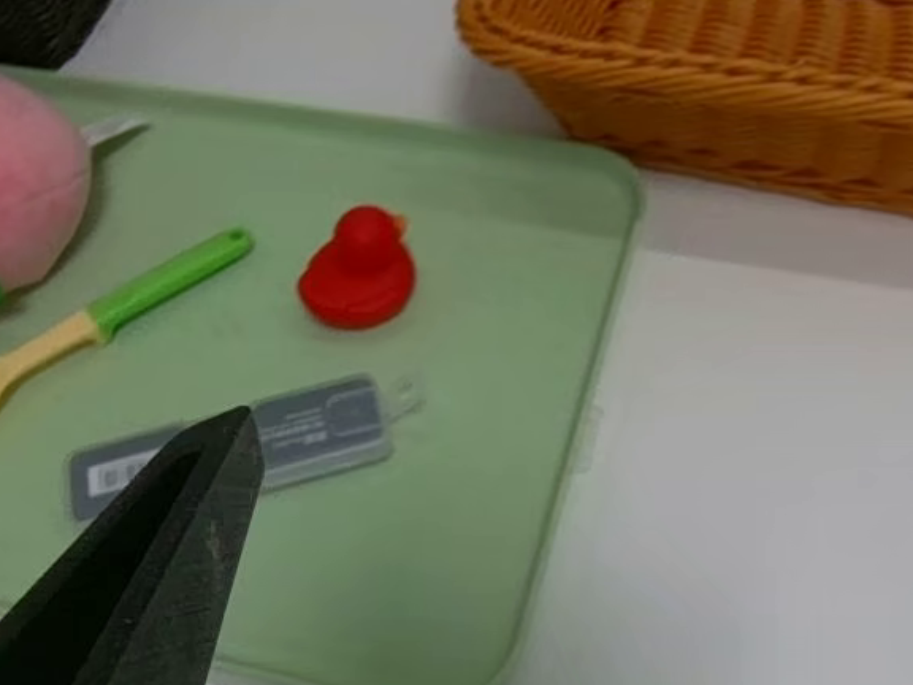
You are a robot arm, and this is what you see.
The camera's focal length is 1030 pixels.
<question>With the gripper opened to 7 centimeters, will the small red duck toy @ <359, 268> fit between the fingers? Yes or no?</question>
<answer>yes</answer>
<question>Estimate how far the tray @ <395, 551> lies from the small red duck toy @ <359, 268> in the physical scene.</question>
<answer>I get 11.6 centimeters.</answer>
